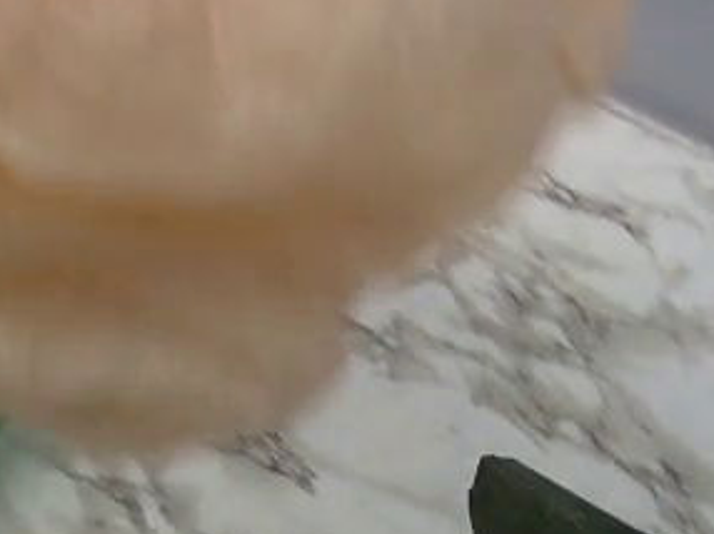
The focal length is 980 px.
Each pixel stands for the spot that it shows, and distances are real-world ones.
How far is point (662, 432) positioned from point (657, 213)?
152mm

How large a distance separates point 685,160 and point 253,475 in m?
0.336

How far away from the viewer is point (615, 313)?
1.873 ft

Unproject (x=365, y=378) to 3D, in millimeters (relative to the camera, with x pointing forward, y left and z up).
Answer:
(549, -4, -62)

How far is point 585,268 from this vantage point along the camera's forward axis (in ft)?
1.941

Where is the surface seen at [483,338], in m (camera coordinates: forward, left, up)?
(0.563, -0.069, -0.041)

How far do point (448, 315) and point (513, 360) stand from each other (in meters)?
0.046

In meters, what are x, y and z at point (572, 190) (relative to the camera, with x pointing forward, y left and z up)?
(0.631, -0.130, 0.045)

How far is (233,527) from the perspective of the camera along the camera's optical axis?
0.492 meters

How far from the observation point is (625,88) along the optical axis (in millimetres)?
679

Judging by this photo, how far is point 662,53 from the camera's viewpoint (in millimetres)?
642

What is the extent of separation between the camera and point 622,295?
0.578 metres

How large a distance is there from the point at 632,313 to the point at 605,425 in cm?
7.6

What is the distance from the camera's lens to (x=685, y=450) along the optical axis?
0.514 m

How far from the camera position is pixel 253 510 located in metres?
0.499

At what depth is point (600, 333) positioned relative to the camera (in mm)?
562
